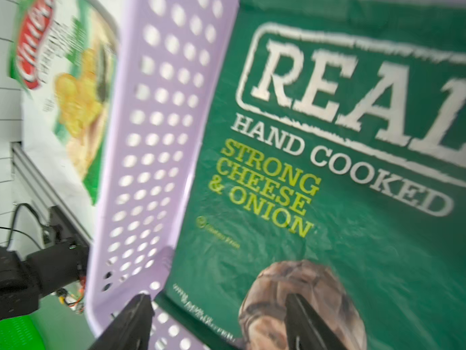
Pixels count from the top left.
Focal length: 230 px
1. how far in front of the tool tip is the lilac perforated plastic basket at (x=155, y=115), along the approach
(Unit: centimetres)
9.0 centimetres from the fingertips.
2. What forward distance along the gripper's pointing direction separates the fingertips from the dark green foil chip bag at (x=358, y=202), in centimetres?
4.7 centimetres more.
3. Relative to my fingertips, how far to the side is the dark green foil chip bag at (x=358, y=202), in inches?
3.1 inches right.
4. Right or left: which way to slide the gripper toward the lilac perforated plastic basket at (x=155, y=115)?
Left, no doubt.
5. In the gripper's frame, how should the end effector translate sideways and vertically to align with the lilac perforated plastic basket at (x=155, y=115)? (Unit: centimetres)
Move the gripper 4.3 centimetres left and 5.5 centimetres up.
